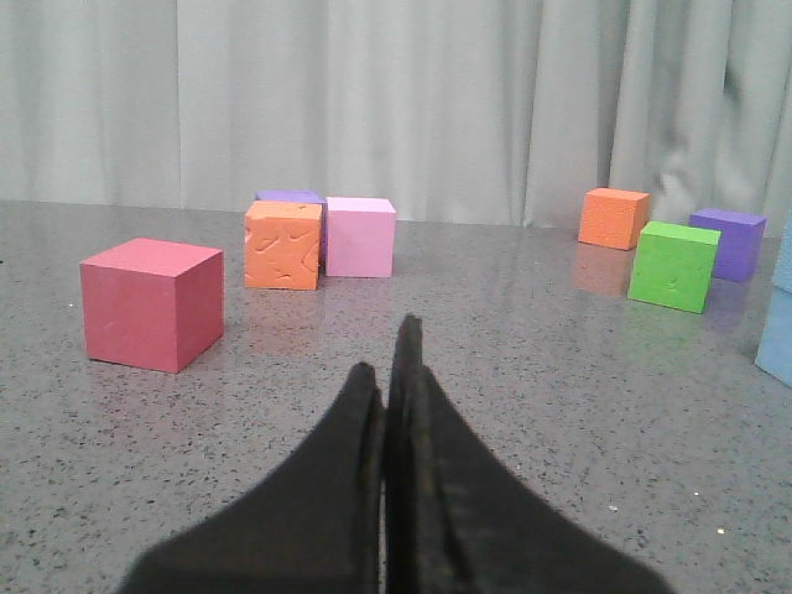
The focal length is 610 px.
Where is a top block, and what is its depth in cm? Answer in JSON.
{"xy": [614, 217], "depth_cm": 70.9}
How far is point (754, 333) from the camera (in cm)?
48.0
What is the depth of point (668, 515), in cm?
26.5
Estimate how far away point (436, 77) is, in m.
0.747
